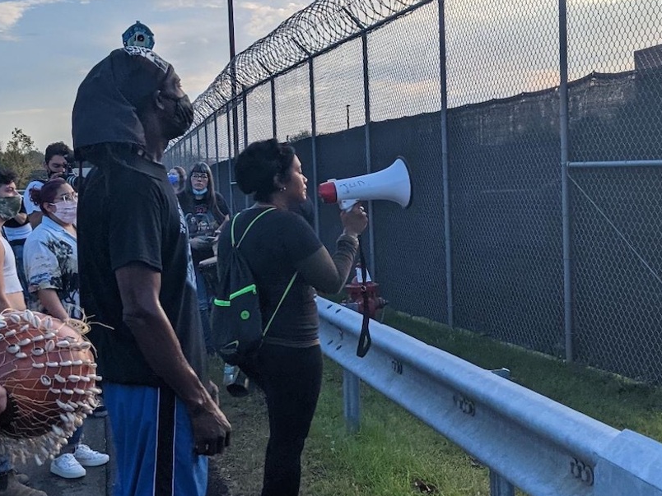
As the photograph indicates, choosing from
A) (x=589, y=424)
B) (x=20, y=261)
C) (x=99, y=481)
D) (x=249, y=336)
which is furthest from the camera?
(x=20, y=261)

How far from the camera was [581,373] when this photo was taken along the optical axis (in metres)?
7.15

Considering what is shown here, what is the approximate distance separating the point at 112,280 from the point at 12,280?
8.44ft

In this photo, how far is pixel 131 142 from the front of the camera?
10.1ft

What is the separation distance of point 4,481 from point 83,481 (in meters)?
0.62

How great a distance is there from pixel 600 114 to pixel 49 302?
415 centimetres

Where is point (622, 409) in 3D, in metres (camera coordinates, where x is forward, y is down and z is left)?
(6.17, 1.05, -1.90)

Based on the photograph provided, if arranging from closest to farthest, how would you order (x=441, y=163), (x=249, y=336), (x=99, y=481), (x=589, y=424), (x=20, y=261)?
1. (x=589, y=424)
2. (x=249, y=336)
3. (x=99, y=481)
4. (x=20, y=261)
5. (x=441, y=163)

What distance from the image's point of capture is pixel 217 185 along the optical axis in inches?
859

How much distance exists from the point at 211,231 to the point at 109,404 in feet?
22.8

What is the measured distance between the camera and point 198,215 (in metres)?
10.3

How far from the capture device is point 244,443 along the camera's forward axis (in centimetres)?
649

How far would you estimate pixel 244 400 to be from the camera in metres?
7.79

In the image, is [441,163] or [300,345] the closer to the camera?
[300,345]

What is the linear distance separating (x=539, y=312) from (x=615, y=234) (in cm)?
127

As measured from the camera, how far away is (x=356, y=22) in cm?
1071

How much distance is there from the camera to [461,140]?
354 inches

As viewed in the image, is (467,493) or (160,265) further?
(467,493)

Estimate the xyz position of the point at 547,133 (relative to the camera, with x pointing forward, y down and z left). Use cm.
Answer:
(771, -93, -176)

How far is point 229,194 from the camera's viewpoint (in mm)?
19033

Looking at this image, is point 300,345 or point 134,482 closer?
point 134,482

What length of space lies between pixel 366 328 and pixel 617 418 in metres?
1.86

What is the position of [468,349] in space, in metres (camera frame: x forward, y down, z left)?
(8.32, 0.89, -1.21)
